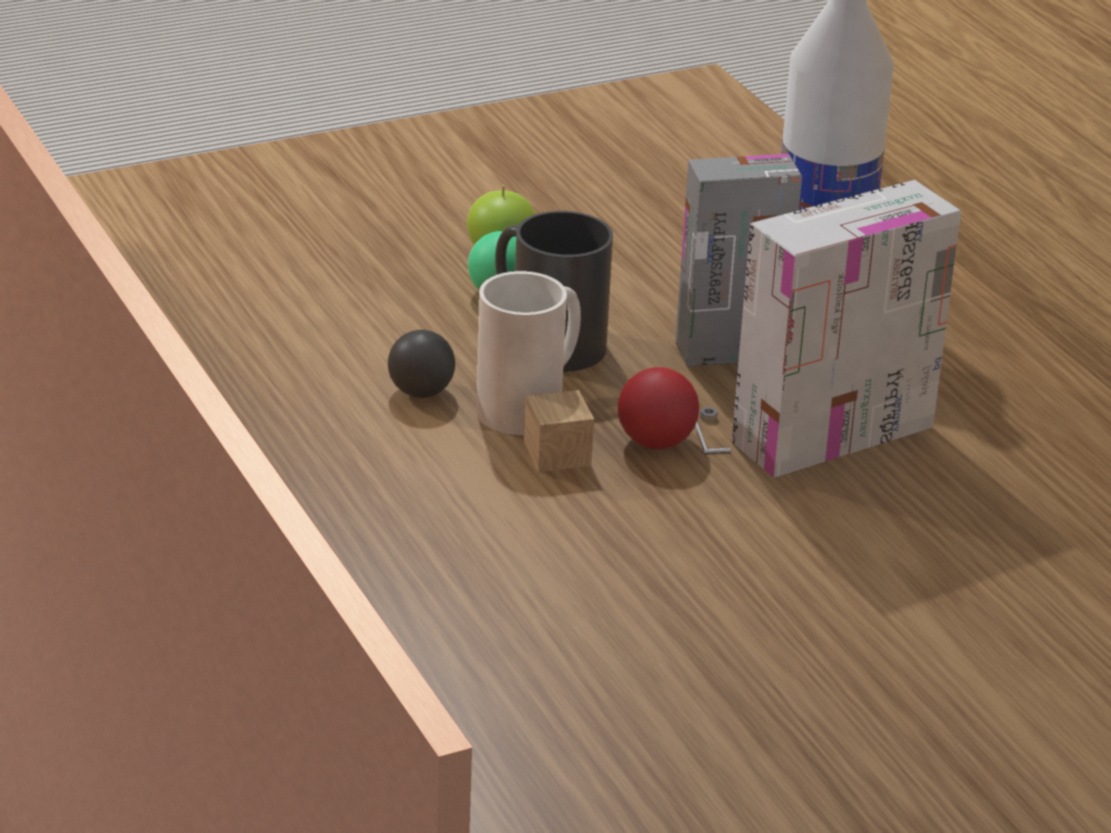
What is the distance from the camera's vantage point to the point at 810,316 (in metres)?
2.20

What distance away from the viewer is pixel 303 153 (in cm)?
272.2

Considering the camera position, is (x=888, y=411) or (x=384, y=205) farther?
(x=384, y=205)

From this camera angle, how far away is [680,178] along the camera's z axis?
8.887ft

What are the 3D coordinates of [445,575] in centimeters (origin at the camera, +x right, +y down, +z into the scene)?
(-8.3, 12.0, 213.5)

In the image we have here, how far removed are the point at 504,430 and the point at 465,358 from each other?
12.2 centimetres

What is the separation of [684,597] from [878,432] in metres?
0.28

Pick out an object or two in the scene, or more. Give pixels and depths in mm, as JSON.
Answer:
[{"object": "block", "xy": [558, 430], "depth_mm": 2245}, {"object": "ball", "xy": [658, 408], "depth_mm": 2254}]

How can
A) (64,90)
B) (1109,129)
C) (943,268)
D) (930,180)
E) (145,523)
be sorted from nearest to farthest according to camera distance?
(145,523)
(943,268)
(1109,129)
(930,180)
(64,90)

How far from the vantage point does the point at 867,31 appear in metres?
2.36

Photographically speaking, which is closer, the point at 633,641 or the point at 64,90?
the point at 633,641

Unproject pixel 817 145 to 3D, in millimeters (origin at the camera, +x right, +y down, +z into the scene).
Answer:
(222, -230, 2396)

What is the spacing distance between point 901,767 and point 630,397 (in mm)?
439

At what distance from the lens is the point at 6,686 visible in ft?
8.46

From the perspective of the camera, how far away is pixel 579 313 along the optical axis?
234.1 cm

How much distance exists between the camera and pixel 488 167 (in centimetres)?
271.1

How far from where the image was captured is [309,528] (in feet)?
5.61

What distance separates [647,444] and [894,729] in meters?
0.38
